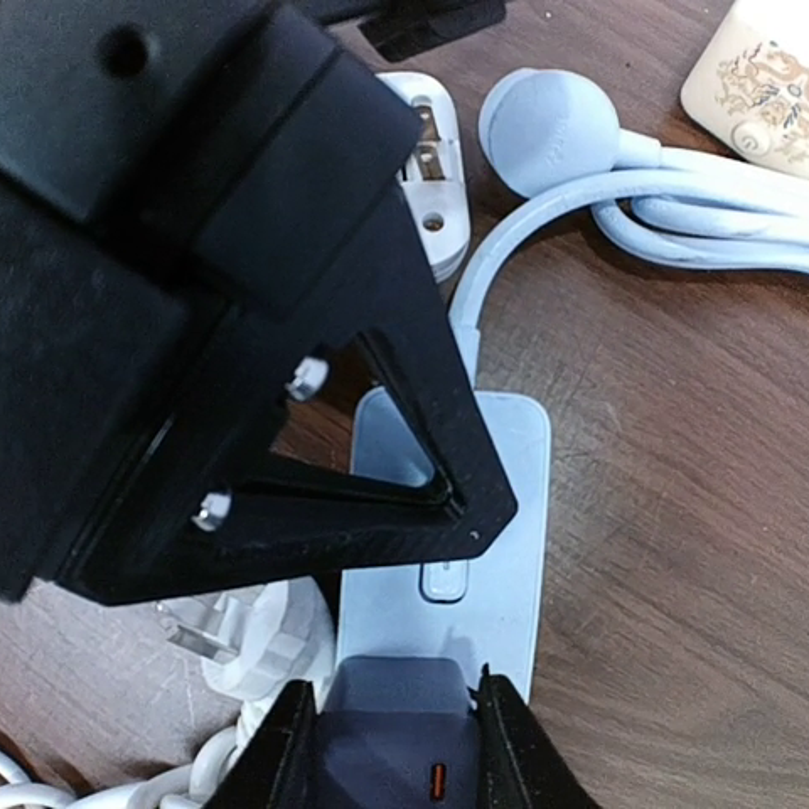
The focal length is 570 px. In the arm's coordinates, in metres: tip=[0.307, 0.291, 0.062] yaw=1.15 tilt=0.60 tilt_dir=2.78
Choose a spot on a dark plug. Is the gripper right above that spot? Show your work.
Dark plug: pixel (385, 774)
Going straight down, the gripper lands at: (393, 707)
Error right in the picture ≈ 0.000 m
Error up in the picture ≈ -0.007 m
Picture right, in the arm's axes = (cos(yaw), sin(yaw)) = (cos(1.15), sin(1.15)) = (0.408, 0.913)
Picture up, in the arm's axes = (-sin(yaw), cos(yaw)) = (-0.913, 0.408)
Move = error right × picture right + error up × picture up = 0.000 × (0.408, 0.913) + (-0.007) × (-0.913, 0.408) = (0.006, -0.003) m
New position = tip + move = (0.307, 0.291) + (0.006, -0.003) = (0.313, 0.288) m
Length of the move = √(0.006² + (-0.003)²) = 0.007 m
Lined up (within 0.02 m)? 0.007 < 0.02, so yes
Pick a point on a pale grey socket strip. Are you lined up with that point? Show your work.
Pale grey socket strip: pixel (511, 573)
Going straight down, the gripper lands at: (393, 707)
Error right in the picture ≈ 0.025 m
Error up in the picture ≈ 0.021 m
Picture right, in the arm's axes = (cos(yaw), sin(yaw)) = (cos(1.15), sin(1.15)) = (0.408, 0.913)
Picture up, in the arm's axes = (-sin(yaw), cos(yaw)) = (-0.913, 0.408)
Move = error right × picture right + error up × picture up = 0.025 × (0.408, 0.913) + 0.021 × (-0.913, 0.408) = (-0.009, 0.031) m
New position = tip + move = (0.307, 0.291) + (-0.009, 0.031) = (0.298, 0.322) m
Length of the move = √((-0.009)² + 0.031²) = 0.032 m
Lined up (within 0.02 m)? 0.032 ≥ 0.02, so no
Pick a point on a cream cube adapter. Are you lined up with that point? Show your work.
Cream cube adapter: pixel (789, 76)
Going straight down, the gripper lands at: (393, 707)
Error right in the picture ≈ 0.116 m
Error up in the picture ≈ 0.146 m
Picture right, in the arm's axes = (cos(yaw), sin(yaw)) = (cos(1.15), sin(1.15)) = (0.408, 0.913)
Picture up, in the arm's axes = (-sin(yaw), cos(yaw)) = (-0.913, 0.408)
Move = error right × picture right + error up × picture up = 0.116 × (0.408, 0.913) + 0.146 × (-0.913, 0.408) = (-0.086, 0.165) m
New position = tip + move = (0.307, 0.291) + (-0.086, 0.165) = (0.221, 0.456) m
Length of the move = √((-0.086)² + 0.165²) = 0.186 m
Lined up (within 0.02 m)? 0.186 ≥ 0.02, so no
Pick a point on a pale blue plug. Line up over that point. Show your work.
Pale blue plug: pixel (545, 133)
Going straight down, the gripper lands at: (393, 707)
Error right in the picture ≈ 0.040 m
Error up in the picture ≈ 0.125 m
Picture right, in the arm's axes = (cos(yaw), sin(yaw)) = (cos(1.15), sin(1.15)) = (0.408, 0.913)
Picture up, in the arm's axes = (-sin(yaw), cos(yaw)) = (-0.913, 0.408)
Move = error right × picture right + error up × picture up = 0.040 × (0.408, 0.913) + 0.125 × (-0.913, 0.408) = (-0.098, 0.088) m
New position = tip + move = (0.307, 0.291) + (-0.098, 0.088) = (0.209, 0.379) m
Length of the move = √((-0.098)² + 0.088²) = 0.132 m
Lined up before moving (within 0.02 m)? 0.132 ≥ 0.02, so no
